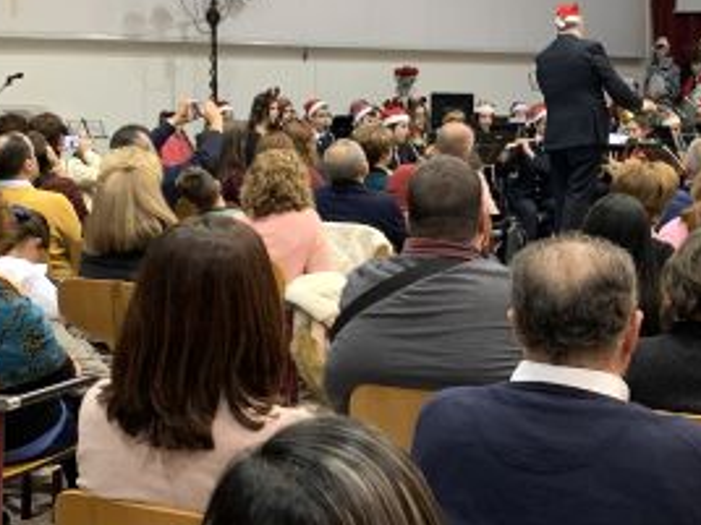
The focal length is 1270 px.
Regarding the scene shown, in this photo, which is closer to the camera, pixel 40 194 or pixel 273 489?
pixel 273 489

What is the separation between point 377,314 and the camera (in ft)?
10.3

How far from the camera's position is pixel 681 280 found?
2630mm

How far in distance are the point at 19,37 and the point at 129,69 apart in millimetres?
1025

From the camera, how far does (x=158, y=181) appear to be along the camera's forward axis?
4.57 m

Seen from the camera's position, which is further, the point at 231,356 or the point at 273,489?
the point at 231,356

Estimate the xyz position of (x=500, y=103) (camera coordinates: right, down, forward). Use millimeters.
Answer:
(1695, -1802, 14223)

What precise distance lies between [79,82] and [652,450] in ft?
33.9

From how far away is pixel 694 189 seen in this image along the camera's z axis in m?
5.04

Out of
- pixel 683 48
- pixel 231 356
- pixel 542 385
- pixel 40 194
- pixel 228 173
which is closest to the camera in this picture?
pixel 542 385

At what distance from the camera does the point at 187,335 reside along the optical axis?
2349 mm

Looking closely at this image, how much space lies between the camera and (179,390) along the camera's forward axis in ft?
7.72

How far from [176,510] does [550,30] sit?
12870 mm

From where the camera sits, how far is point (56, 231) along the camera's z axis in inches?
211

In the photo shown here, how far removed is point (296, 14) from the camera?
1266cm

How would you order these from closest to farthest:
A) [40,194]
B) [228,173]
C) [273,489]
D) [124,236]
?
[273,489], [124,236], [40,194], [228,173]

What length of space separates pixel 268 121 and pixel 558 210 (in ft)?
6.50

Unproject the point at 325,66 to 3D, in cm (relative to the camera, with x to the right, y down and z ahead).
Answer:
(-25, -199, 1292)

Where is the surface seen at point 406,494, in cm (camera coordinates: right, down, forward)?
(4, 17, 95)

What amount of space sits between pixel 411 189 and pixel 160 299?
45.8 inches

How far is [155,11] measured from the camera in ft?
39.1

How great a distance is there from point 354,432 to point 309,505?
0.30ft

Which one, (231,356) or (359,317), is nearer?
(231,356)
